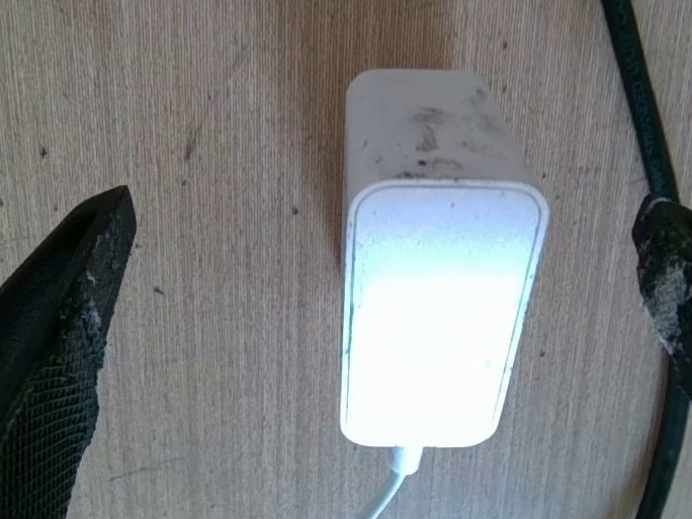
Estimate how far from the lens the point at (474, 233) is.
about 9.4 centimetres
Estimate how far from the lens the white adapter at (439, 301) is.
about 10.0 centimetres
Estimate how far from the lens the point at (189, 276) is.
about 16.0 centimetres
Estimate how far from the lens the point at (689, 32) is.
about 14.3 centimetres
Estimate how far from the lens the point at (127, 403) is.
about 17.1 centimetres
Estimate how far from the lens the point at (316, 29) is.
about 14.2 centimetres
